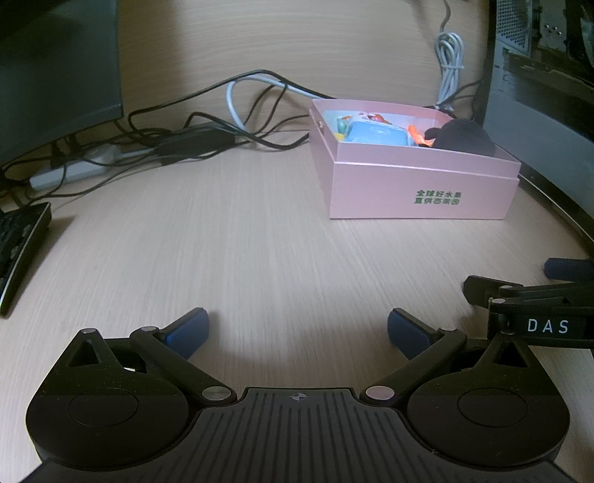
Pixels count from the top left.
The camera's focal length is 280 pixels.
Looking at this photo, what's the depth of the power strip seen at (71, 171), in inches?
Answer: 12.2in
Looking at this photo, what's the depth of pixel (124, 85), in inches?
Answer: 12.4in
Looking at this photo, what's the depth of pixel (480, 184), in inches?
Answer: 8.3in
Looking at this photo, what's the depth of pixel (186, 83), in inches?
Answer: 13.4in
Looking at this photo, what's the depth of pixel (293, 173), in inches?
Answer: 11.9in
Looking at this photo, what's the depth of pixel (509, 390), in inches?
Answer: 1.9in
